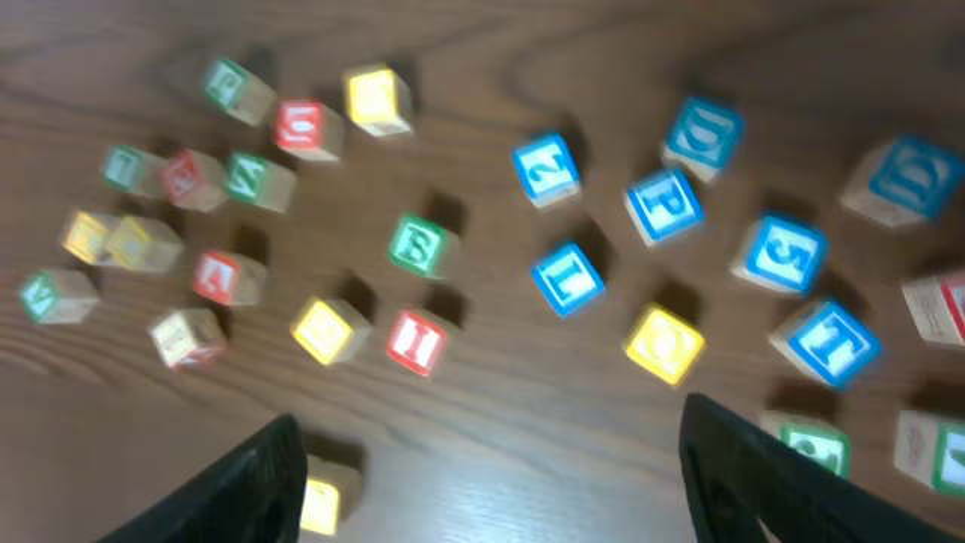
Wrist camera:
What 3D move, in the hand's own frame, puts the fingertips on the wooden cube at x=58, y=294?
Left: 31.3 centimeters, down: 9.5 centimeters, forward: 24.5 centimeters.

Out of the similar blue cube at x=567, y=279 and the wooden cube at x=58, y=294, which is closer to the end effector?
The similar blue cube.

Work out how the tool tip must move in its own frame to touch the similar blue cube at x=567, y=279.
Right: 4.8 centimeters, down: 4.5 centimeters, forward: 16.9 centimeters.

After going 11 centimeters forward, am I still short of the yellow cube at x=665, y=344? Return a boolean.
True

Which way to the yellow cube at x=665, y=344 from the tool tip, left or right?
Right.

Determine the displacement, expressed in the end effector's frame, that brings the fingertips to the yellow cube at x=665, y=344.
Right: 9.6 centimeters, down: 6.9 centimeters, forward: 14.3 centimeters.

